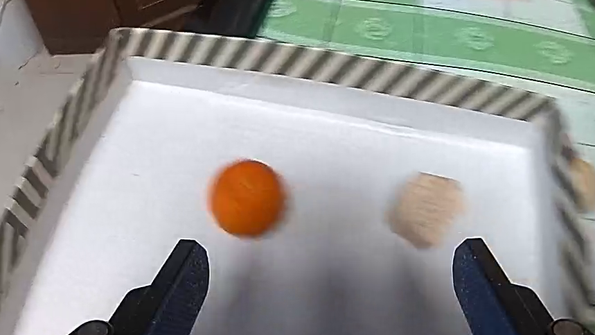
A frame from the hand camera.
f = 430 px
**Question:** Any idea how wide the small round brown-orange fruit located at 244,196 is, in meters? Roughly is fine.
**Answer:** 0.03 meters

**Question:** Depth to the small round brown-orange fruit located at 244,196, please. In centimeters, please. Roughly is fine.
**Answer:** 16 centimeters

